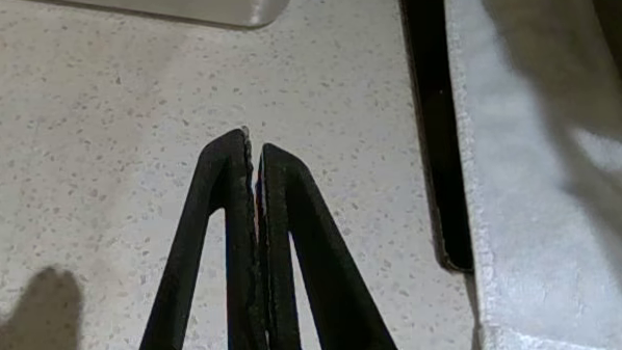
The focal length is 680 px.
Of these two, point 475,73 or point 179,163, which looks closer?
point 179,163

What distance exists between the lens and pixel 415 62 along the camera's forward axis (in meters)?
0.415

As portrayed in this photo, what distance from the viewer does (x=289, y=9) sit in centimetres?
42.4

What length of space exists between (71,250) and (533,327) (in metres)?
0.217

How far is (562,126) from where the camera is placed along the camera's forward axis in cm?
40.3

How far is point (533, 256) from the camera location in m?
0.352

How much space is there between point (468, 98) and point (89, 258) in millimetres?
228

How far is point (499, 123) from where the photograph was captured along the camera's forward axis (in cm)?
39.6

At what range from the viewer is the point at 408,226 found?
35.2cm

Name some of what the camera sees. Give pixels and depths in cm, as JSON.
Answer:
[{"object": "white cloth", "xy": [606, 303], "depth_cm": 34.6}]

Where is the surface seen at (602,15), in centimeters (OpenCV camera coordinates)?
(16.3, -9.2, 42.7)

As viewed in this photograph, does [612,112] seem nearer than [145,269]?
No

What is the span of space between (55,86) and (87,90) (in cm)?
1.8

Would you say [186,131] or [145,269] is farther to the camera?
[186,131]

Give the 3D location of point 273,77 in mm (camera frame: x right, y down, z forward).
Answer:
(-23, -56, 391)

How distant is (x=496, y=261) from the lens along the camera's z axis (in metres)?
0.346

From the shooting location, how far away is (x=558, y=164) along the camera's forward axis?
0.387 m
